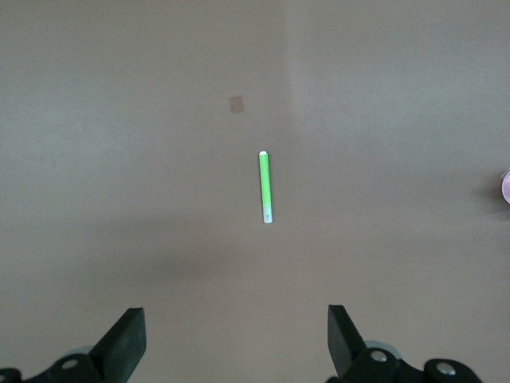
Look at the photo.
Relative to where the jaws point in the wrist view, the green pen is 4 centimetres up.
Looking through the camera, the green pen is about 57 centimetres away.
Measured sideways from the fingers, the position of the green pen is 2 centimetres to the right.
